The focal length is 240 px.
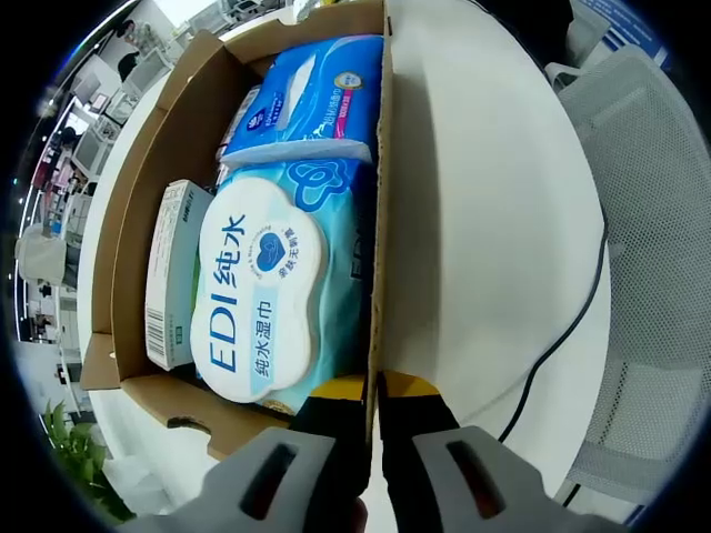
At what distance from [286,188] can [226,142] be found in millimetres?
107

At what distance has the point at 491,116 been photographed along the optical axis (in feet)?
0.492

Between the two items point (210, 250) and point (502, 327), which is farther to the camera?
point (502, 327)

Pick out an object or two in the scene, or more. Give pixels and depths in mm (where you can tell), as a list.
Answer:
- grey mesh chair [656, 223]
- small white carton [171, 278]: 99 mm
- black cable [570, 332]
- blue soft pack [311, 100]: 104 mm
- open cardboard shoe box [131, 189]
- white table [489, 211]: 141 mm

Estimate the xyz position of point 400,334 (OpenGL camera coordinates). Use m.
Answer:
(0.019, -0.039, -0.139)

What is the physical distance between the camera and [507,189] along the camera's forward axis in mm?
140

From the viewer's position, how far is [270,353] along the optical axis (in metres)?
0.086

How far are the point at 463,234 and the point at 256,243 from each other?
12.0cm

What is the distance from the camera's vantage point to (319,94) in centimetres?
10.4

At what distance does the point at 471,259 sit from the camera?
13.8 centimetres

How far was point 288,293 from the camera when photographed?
0.088 meters

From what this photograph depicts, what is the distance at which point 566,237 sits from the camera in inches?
5.09

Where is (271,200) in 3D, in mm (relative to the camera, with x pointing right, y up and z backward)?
(-43, 31, -94)

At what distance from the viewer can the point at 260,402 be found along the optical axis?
0.300 feet

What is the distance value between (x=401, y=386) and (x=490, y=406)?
0.300 ft

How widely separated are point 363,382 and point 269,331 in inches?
1.74

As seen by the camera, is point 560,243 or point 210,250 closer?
point 210,250

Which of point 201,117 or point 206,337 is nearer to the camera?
point 206,337
